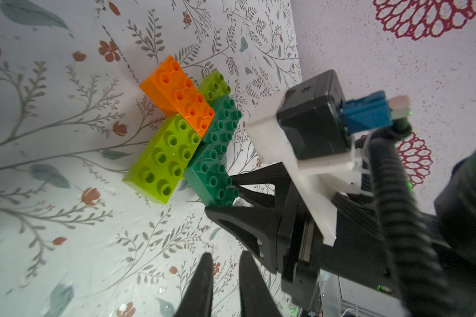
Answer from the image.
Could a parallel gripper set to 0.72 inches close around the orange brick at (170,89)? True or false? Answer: False.
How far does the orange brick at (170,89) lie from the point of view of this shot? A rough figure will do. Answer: 6 inches.
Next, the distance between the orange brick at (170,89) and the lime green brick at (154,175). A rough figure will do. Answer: 3 inches.
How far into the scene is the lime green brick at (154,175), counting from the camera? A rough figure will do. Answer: 5 inches.
